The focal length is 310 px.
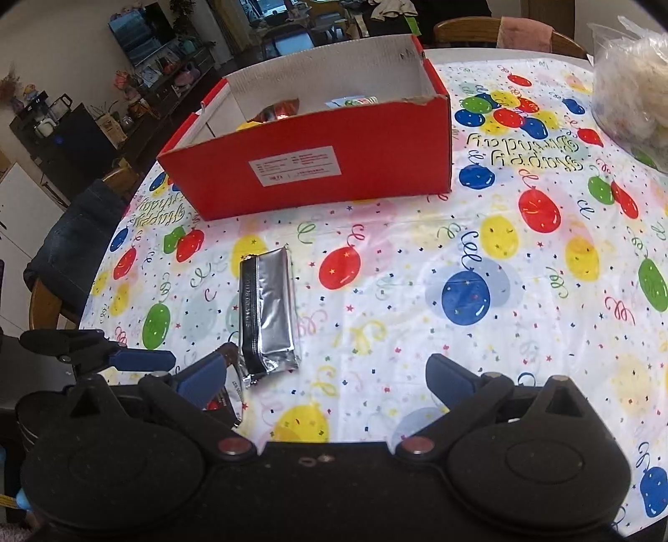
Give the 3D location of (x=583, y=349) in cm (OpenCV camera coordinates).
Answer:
(19.1, 4.9, 17.0)

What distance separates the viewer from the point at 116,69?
205.4cm

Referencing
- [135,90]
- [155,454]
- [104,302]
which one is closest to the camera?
[155,454]

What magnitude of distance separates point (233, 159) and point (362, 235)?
0.458 ft

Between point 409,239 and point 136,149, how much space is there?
2.762 meters

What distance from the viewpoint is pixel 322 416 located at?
208mm

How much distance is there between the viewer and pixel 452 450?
0.052m

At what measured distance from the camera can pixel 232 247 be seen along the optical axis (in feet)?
1.041

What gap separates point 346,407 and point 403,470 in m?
0.165

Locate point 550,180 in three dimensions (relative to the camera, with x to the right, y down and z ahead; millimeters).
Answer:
(232, -108, 249)

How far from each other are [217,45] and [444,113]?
191.89 inches

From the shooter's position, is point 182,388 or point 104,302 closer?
point 182,388

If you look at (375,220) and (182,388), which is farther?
(375,220)

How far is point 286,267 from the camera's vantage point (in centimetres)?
26.1

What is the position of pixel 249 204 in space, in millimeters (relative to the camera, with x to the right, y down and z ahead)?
(-84, -86, 321)

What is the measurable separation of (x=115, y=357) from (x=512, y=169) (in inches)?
15.86

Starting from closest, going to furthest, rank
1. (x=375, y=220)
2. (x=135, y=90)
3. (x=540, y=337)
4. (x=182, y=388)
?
1. (x=182, y=388)
2. (x=540, y=337)
3. (x=375, y=220)
4. (x=135, y=90)

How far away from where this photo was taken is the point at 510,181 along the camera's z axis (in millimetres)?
262

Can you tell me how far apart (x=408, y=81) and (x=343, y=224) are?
25.4 cm

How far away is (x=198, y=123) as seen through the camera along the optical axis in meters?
0.323

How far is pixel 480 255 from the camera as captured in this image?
235mm

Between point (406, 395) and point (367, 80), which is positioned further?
point (367, 80)

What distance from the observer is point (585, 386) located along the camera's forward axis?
0.157 meters
